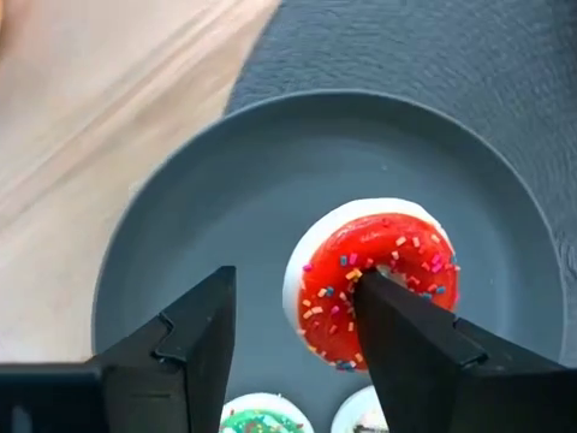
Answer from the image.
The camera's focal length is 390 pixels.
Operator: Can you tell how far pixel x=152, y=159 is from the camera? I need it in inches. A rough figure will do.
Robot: The depth is 6 inches.
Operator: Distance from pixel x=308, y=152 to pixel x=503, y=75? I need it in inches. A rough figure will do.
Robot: My estimate is 4 inches.
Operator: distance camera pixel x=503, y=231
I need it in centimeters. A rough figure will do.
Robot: Somewhere near 17 centimeters.
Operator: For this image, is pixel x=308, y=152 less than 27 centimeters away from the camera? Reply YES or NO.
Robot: YES.
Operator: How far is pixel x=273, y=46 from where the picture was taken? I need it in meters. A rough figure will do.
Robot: Somewhere near 0.16 meters.
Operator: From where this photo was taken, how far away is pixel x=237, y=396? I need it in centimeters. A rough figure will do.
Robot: About 17 centimeters from the camera.
